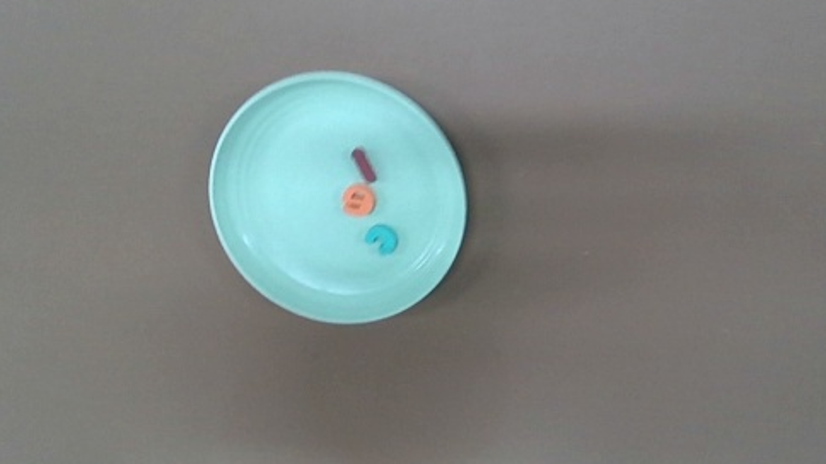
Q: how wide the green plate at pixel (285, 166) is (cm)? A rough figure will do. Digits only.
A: 20
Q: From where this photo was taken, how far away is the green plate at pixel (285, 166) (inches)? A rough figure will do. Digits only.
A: 20
